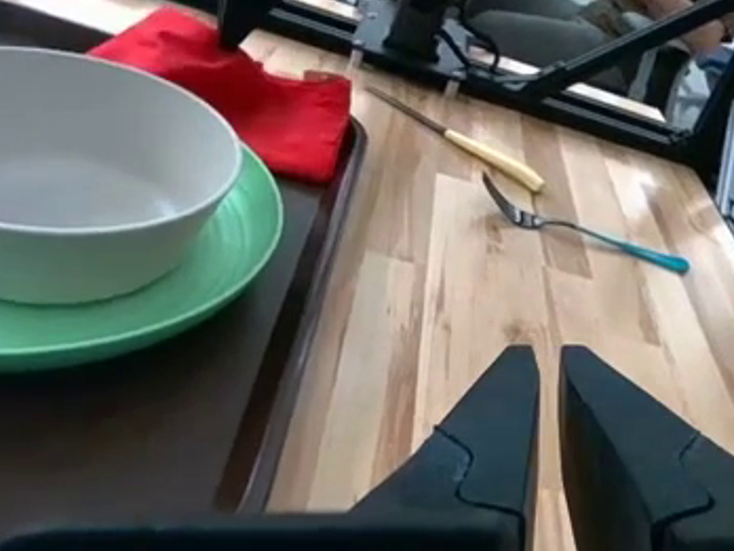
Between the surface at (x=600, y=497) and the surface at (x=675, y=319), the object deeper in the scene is the surface at (x=675, y=319).
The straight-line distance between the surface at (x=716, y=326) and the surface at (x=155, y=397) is 40.6 cm.
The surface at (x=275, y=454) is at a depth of 30.5 cm.
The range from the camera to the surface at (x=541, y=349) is 43.4 cm.
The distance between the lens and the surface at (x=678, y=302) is 51.9 cm.
